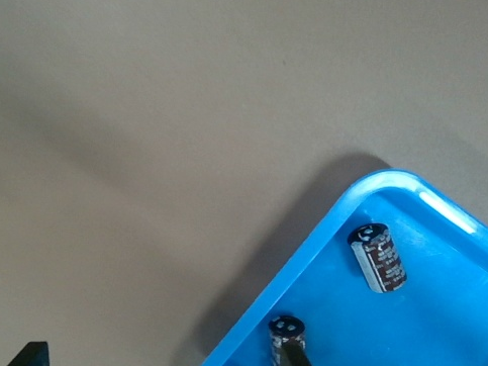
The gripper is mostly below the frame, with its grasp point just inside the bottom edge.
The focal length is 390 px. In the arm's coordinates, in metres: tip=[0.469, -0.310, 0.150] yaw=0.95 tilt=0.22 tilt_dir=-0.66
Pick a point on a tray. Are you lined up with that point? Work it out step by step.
Tray: at (418, 349)
Spot straight below the gripper: (177, 233)
Error right in the picture ≈ 0.210 m
Error up in the picture ≈ -0.110 m
Picture right, in the arm's axes = (cos(yaw), sin(yaw)) = (cos(0.95), sin(0.95)) = (0.582, 0.813)
Picture up, in the arm's axes = (-sin(yaw), cos(yaw)) = (-0.813, 0.582)
Move = error right × picture right + error up × picture up = 0.210 × (0.582, 0.813) + (-0.110) × (-0.813, 0.582) = (0.212, 0.107) m
Target = tip + move = (0.469, -0.310) + (0.212, 0.107) = (0.681, -0.203) m
Distance to move = √(0.212² + 0.107²) = 0.237 m
Lined up (within 0.02 m)? 0.237 ≥ 0.02, so no
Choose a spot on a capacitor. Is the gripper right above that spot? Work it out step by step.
Capacitor: at (371, 240)
Spot straight below the gripper: (177, 233)
Error right in the picture ≈ 0.140 m
Error up in the picture ≈ 0.005 m
Picture right, in the arm's axes = (cos(yaw), sin(yaw)) = (cos(0.95), sin(0.95)) = (0.582, 0.813)
Picture up, in the arm's axes = (-sin(yaw), cos(yaw)) = (-0.813, 0.582)
Move = error right × picture right + error up × picture up = 0.140 × (0.582, 0.813) + 0.005 × (-0.813, 0.582) = (0.077, 0.117) m
Target = tip + move = (0.469, -0.310) + (0.077, 0.117) = (0.546, -0.193) m
Distance to move = √(0.077² + 0.117²) = 0.140 m
Lined up (within 0.02 m)? 0.140 ≥ 0.02, so no
